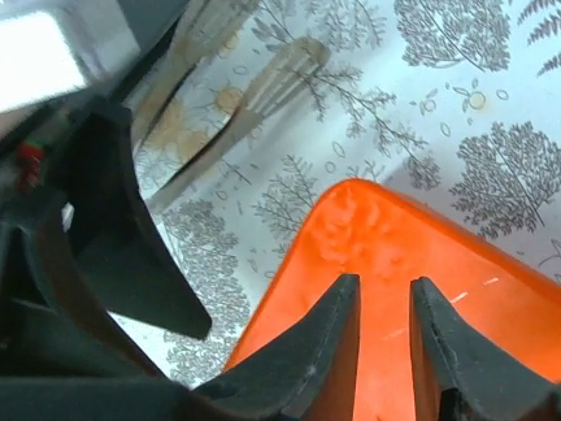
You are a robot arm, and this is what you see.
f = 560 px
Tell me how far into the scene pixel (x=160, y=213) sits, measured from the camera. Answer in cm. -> 38.3 centimetres
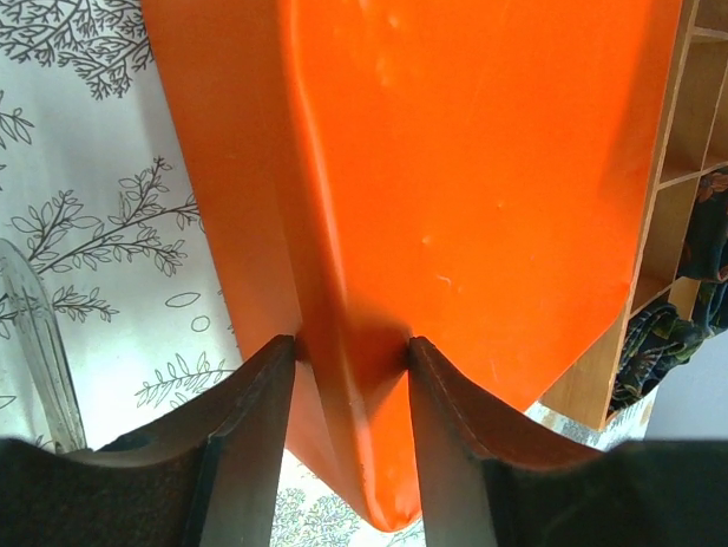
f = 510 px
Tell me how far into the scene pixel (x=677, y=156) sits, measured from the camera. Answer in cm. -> 35.5 centimetres
